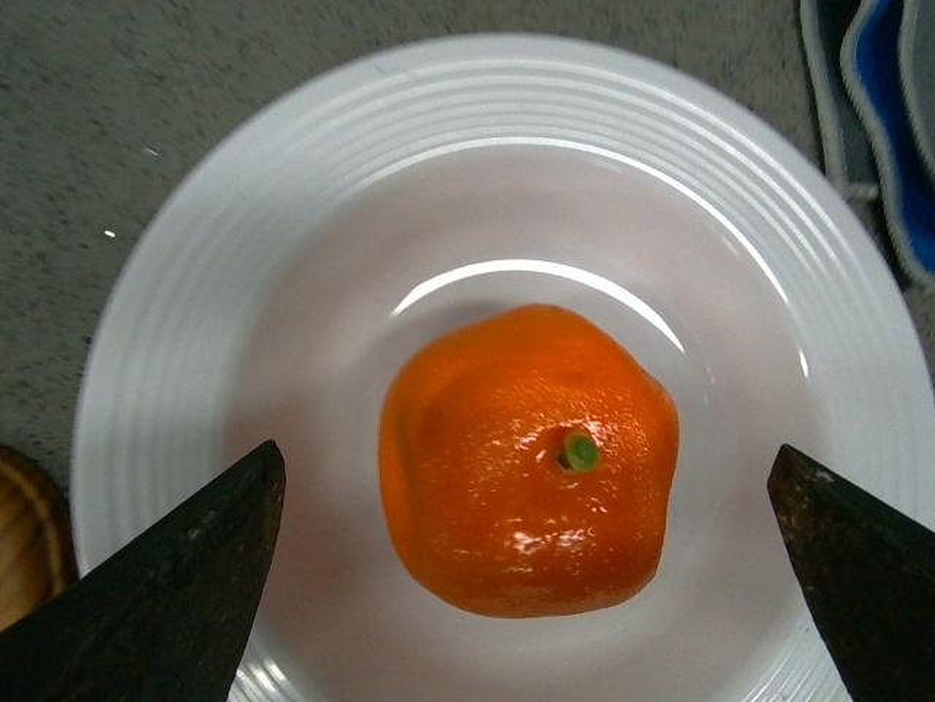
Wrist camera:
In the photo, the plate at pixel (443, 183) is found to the left of the gripper.
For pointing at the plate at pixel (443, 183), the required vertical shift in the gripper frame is up.
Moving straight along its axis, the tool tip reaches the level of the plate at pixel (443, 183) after 8.9 cm.
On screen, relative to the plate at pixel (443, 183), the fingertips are lower.
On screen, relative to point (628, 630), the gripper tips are higher.
